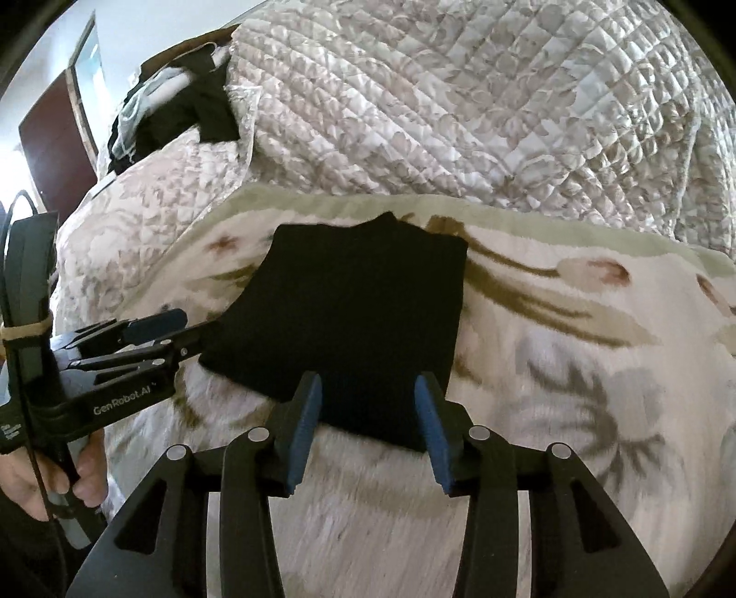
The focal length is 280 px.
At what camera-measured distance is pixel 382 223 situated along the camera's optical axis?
11.84 inches

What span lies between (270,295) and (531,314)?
0.741ft

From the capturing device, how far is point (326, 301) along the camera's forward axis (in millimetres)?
218

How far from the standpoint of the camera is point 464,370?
18.9 cm

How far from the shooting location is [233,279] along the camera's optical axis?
1.036 feet

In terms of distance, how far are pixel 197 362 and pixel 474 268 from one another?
0.289 m

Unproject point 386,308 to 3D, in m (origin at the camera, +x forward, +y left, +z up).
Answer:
(0.205, -0.015, 0.000)

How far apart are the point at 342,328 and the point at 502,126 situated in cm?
35.2

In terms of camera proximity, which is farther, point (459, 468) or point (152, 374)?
point (152, 374)

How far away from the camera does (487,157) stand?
336 mm

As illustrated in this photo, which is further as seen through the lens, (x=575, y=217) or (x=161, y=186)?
(x=161, y=186)

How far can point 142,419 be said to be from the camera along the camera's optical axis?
188mm

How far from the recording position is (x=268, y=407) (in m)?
0.188

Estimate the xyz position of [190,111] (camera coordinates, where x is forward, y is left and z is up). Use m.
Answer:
(0.383, 0.353, 0.397)

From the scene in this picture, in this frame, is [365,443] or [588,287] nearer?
[365,443]

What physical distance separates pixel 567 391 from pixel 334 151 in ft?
1.499

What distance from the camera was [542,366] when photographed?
0.175 m
